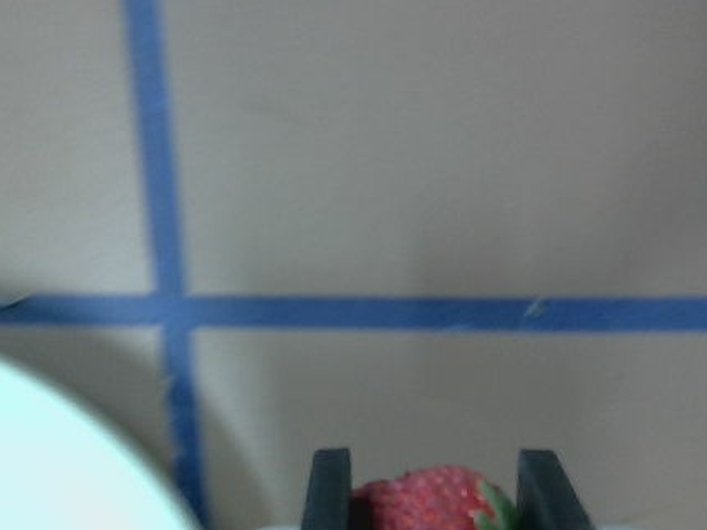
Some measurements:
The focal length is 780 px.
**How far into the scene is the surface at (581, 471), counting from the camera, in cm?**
roughly 21.2 centimetres

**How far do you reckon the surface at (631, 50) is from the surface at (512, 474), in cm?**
roughly 11.7 centimetres

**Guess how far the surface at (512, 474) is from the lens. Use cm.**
roughly 21.5 centimetres

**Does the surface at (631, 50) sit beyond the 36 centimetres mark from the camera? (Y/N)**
N

